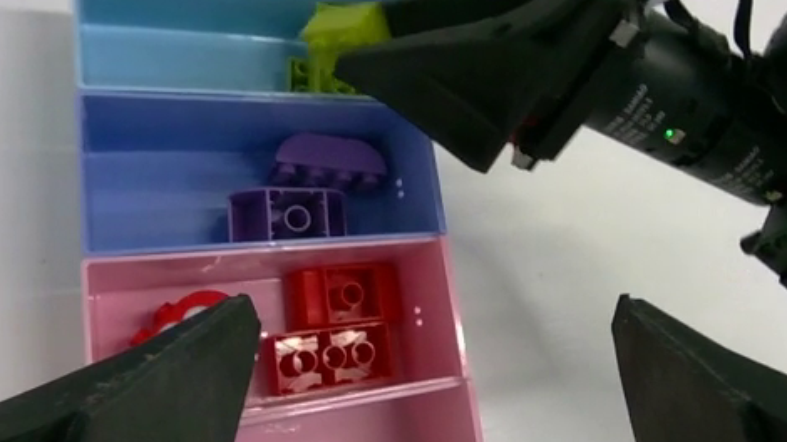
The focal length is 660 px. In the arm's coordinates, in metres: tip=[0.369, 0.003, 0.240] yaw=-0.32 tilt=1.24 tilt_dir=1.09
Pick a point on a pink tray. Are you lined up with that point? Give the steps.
Pink tray: pixel (412, 429)
Spot straight below the gripper: (270, 393)
Offset right in the image ~ 0.082 m
Offset up in the image ~ -0.016 m
Image right, in the arm's axes = (cos(yaw), sin(yaw)) = (cos(-0.32), sin(-0.32)) = (0.949, -0.315)
Image up, in the arm's axes = (-sin(yaw), cos(yaw)) = (0.315, 0.949)
Move = offset right * image right + offset up * image up = 0.082 * (0.949, -0.315) + (-0.016) * (0.315, 0.949) = (0.073, -0.041) m
Goal = tip + move = (0.369, 0.003) + (0.073, -0.041) = (0.442, -0.038) m
Length of the move = sqrt(0.073**2 + (-0.041)**2) = 0.084 m
Lined up (within 0.02 m)? 0.084 >= 0.02, so no
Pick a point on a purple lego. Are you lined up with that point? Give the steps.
Purple lego: pixel (312, 161)
Spot straight below the gripper: (270, 393)
Offset right in the image ~ 0.009 m
Offset up in the image ~ 0.123 m
Image right, in the arm's axes = (cos(yaw), sin(yaw)) = (cos(-0.32), sin(-0.32)) = (0.949, -0.315)
Image up, in the arm's axes = (-sin(yaw), cos(yaw)) = (0.315, 0.949)
Move = offset right * image right + offset up * image up = 0.009 * (0.949, -0.315) + 0.123 * (0.315, 0.949) = (0.047, 0.114) m
Goal = tip + move = (0.369, 0.003) + (0.047, 0.114) = (0.416, 0.117) m
Length of the move = sqrt(0.047**2 + 0.114**2) = 0.123 m
Lined up (within 0.02 m)? 0.123 >= 0.02, so no
